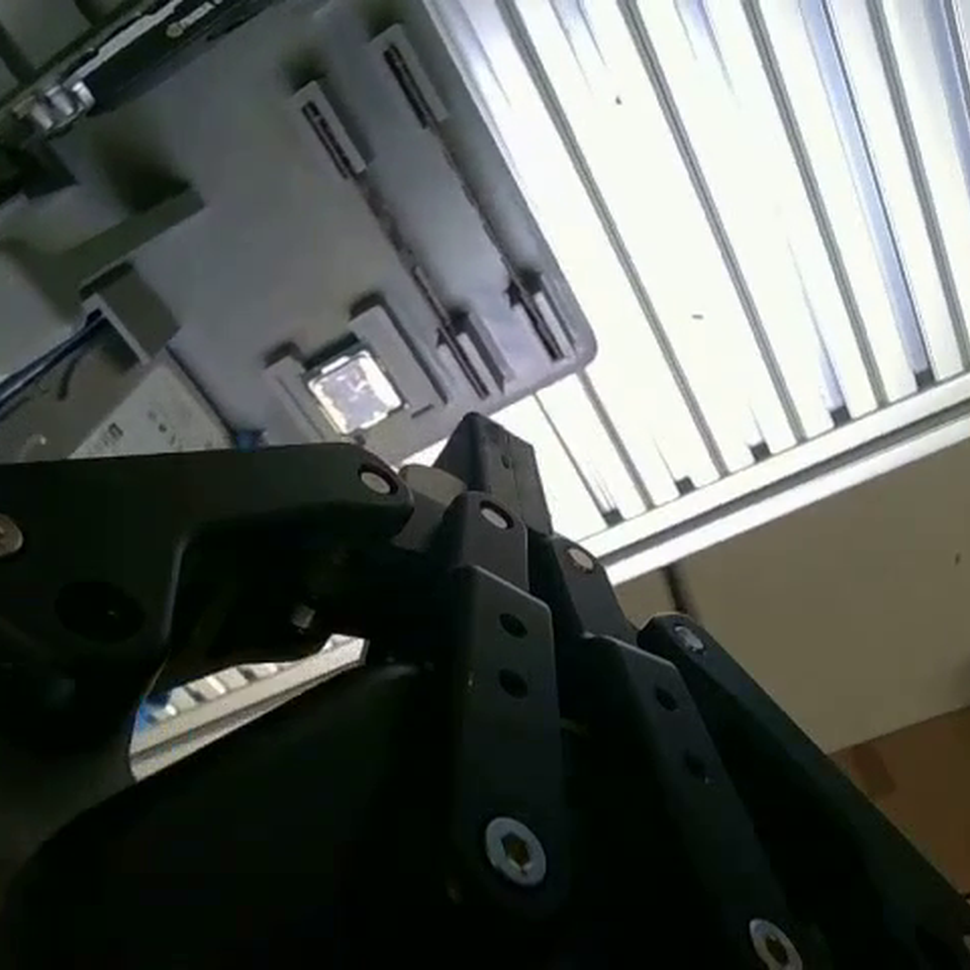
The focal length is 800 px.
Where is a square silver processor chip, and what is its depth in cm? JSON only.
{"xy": [352, 389], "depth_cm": 36.2}
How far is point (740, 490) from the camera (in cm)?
40.4
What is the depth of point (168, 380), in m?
0.35
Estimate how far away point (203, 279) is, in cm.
35.0
